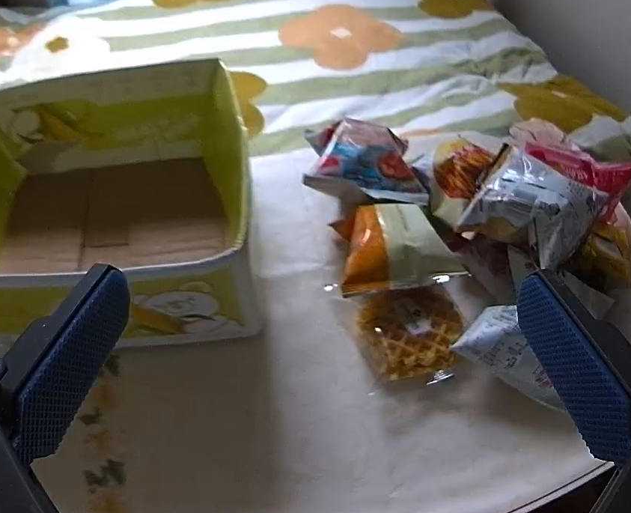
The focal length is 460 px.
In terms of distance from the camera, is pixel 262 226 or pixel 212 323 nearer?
pixel 212 323

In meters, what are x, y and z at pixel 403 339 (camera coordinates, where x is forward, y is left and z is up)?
(0.374, -0.071, -0.070)

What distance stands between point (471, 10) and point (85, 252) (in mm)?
1126

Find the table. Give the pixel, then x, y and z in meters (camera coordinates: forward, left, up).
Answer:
(251, 490), at (0.317, 0.047, -0.181)

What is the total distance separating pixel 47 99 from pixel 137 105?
4.14 inches

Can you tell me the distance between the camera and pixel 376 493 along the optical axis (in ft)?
1.022

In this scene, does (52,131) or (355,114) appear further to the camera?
(355,114)

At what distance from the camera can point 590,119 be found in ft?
2.371

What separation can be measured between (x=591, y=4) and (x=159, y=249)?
1.129 metres

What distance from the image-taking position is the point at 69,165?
0.482m

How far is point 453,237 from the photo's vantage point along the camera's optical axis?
0.411 meters

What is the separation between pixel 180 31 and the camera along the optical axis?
100.5 centimetres

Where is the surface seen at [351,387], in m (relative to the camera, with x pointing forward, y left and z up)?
(0.366, -0.028, -0.108)

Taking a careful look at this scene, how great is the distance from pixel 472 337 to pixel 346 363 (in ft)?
0.342

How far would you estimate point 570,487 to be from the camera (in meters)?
0.293

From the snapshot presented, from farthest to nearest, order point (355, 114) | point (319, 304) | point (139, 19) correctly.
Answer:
point (139, 19) > point (355, 114) > point (319, 304)

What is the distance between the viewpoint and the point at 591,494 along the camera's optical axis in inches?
11.88

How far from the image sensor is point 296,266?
0.436 metres
